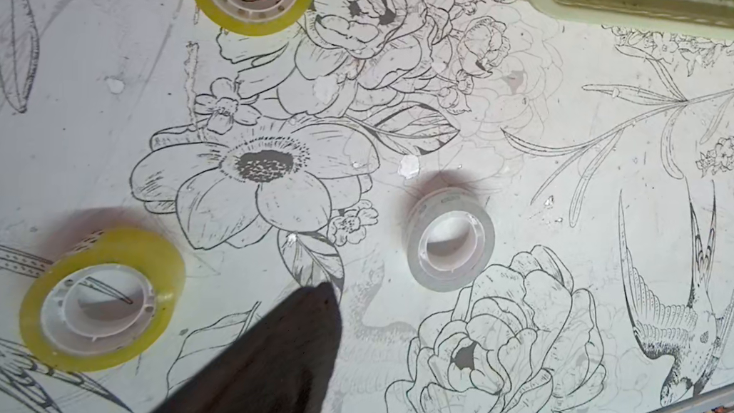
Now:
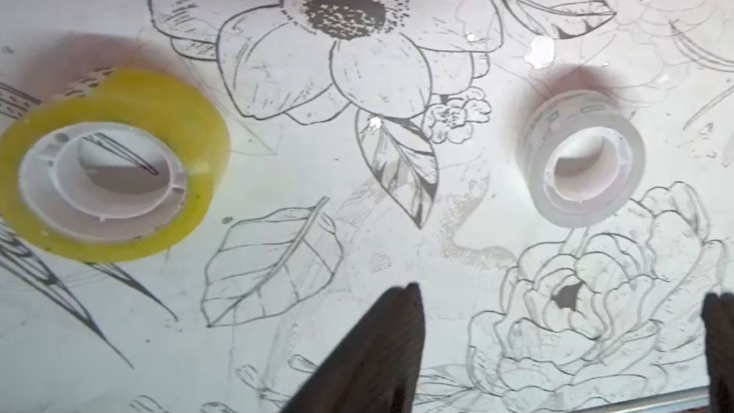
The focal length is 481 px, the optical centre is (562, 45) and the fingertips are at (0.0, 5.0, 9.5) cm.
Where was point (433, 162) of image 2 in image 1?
[338, 261]
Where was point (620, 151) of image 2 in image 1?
[475, 227]
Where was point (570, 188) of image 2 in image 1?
[445, 263]
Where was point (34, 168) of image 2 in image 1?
[50, 307]
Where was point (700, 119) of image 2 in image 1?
[542, 194]
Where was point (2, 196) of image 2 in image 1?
[29, 329]
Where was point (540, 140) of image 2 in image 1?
[412, 228]
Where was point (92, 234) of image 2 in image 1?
[87, 350]
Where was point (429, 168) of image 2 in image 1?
[336, 266]
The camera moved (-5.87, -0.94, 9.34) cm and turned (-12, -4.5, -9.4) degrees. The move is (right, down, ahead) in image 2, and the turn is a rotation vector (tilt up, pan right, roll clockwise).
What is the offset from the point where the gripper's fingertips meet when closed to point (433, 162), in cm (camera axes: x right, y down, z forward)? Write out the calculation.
Match in image 1: (338, 261)
Lens distortion: small
Corrected for the turn = (338, 261) rotated by (12, 4.5, 9.4) degrees = (373, 112)
Disparity in x = 373 - 433 = -60 px
Pixels from centre = 373 - 562 = -189 px
Depth = (focal length * move right - pixels from centre * move ahead) / disparity = (481 * (-5.87) - (-189) * 9.34) / (-60) = (-2823.47 - (-1765.26)) / (-60) = -1058.21 / (-60) = 17.6 cm
Right of the camera ≈ -4.7 cm
Down from the camera ≈ 4.0 cm
From the fingertips = (right, down, depth) - fingertips = (-4.7, 4.0, 17.6) - (0.0, 5.0, 9.5) = (-4.7, -1.0, 8.1) cm
Between the fingers? no
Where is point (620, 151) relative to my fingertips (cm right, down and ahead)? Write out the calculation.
Match in image 1: (475, 227)
Lens distortion: small
Corrected for the turn = (475, 227) rotated by (12, 4.5, 9.4) degrees = (498, 105)
Disparity in x = 498 - 620 = -122 px
Pixels from centre = 498 - 562 = -64 px
Depth = (focal length * move right - pixels from centre * move ahead) / disparity = (481 * (-5.87) - (-64) * 9.34) / (-122) = (-2823.47 - (-597.76)) / (-122) = -2225.71 / (-122) = 18.2 cm
Right of the camera ≈ 2.2 cm
Down from the camera ≈ 3.8 cm
From the fingertips = (right, down, depth) - fingertips = (2.2, 3.8, 18.2) - (0.0, 5.0, 9.5) = (2.2, -1.2, 8.7) cm
Between the fingers? no
